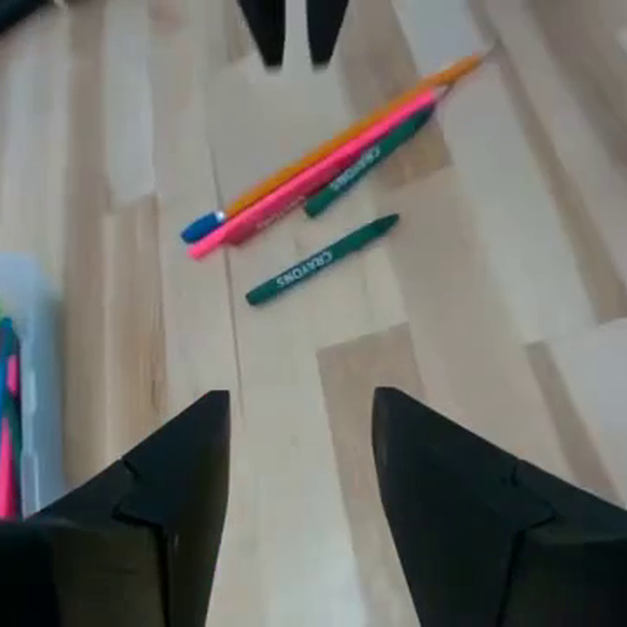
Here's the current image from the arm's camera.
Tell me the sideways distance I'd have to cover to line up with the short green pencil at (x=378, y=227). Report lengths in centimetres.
Roughly 5.3 centimetres to the right for the short green pencil at (x=378, y=227).
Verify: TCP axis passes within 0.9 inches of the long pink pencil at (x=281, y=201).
Yes
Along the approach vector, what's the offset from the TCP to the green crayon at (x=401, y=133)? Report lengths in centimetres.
That'd be 22.0 centimetres.
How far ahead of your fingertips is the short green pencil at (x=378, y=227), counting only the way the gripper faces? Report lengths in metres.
Still 0.187 metres.
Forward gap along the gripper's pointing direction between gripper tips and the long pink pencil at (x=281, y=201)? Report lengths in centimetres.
Around 22.7 centimetres forward.
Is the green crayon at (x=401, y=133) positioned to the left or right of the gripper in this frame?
Right, judging by the image.
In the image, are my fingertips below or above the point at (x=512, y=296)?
In the image, the fingertips are below the point at (x=512, y=296).
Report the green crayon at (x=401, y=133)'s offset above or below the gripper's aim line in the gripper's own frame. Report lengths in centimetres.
The up/down offset of the green crayon at (x=401, y=133) from the tool axis, in the end effector's frame, is 4.6 centimetres up.
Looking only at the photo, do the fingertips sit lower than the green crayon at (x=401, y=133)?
Yes.
